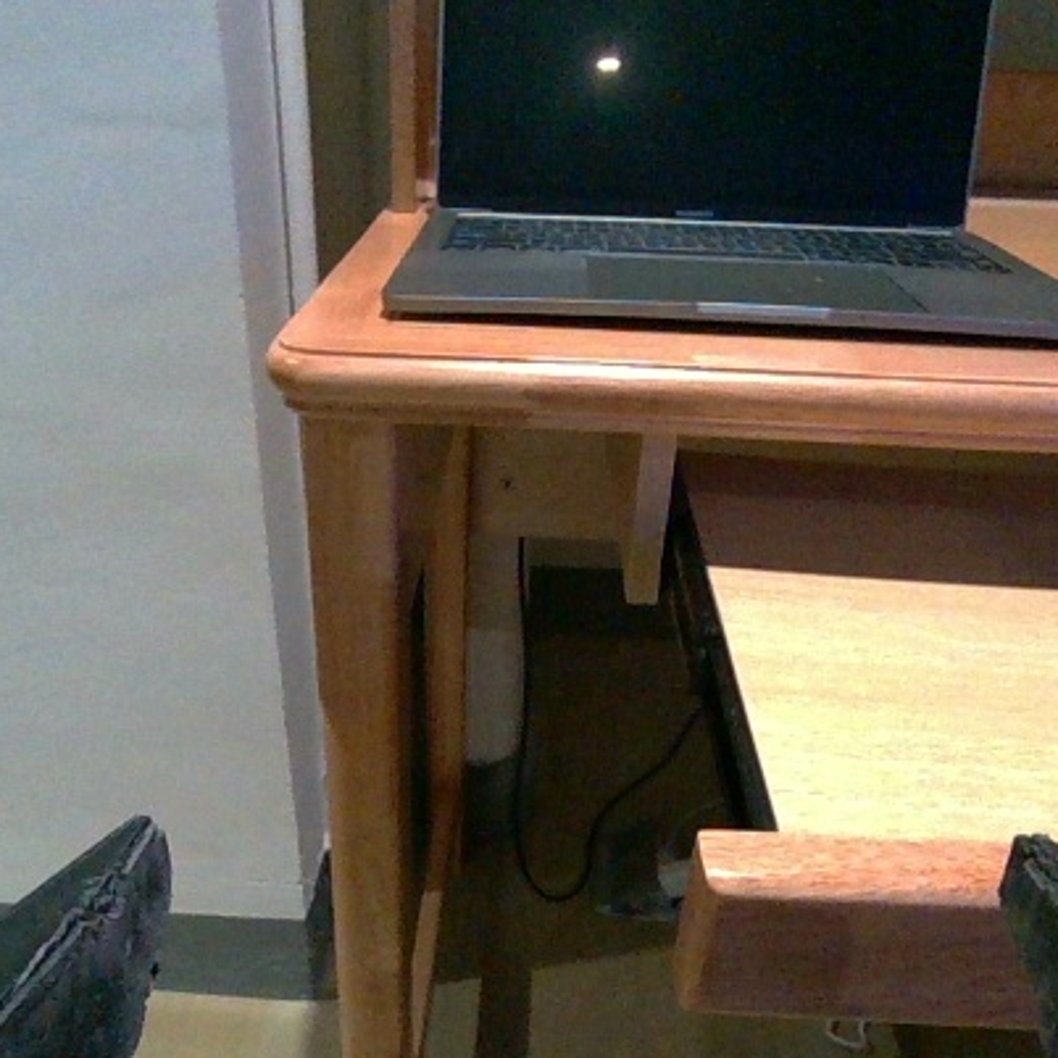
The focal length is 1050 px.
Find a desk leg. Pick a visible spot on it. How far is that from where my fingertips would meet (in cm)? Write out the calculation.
Where the fingertips would meet: at (582, 867), depth ~ 10.2 cm
Desk leg: at (353, 472), depth ~ 41.0 cm
Forward = object depth - fingertip depth = 41.0 - 10.2 = 30.8 cm
Right of the fingertips ~ -6.2 cm
Down from the fingertips ~ -8.9 cm
Distance = sqrt(forward**2 + right**2 + down**2) = sqrt(30.8**2 + (-6.2)**2 + (-8.9)**2) = 32.7 cm
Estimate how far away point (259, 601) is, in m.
0.761
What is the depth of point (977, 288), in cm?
44.0
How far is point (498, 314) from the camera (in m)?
0.411
